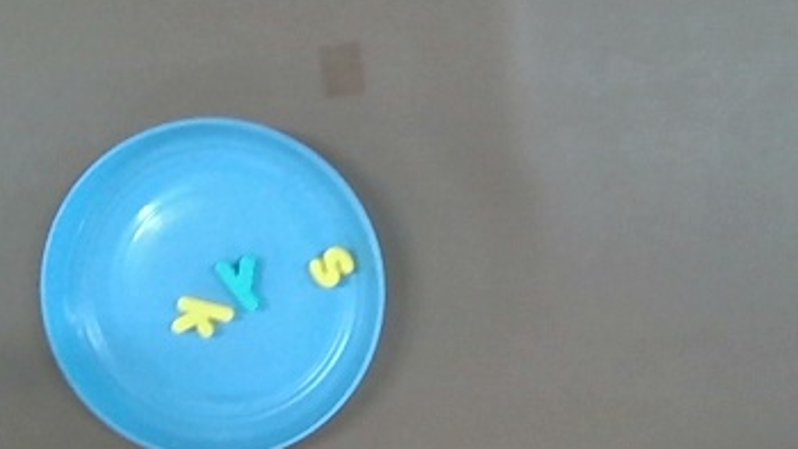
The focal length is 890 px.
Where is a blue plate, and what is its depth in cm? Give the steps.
Position in the image: (192, 197)
Endpoints: (42, 290), (384, 290)
Size in pixels = 384 - 42 = 342 px
Actual size ≈ 19.8 cm
Depth = focal length * actual size / size in pixels = 890 * 19.8 / 342 = 51.5 cm
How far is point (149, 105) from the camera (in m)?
0.52
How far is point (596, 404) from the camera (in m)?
0.54
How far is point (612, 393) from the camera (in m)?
0.54
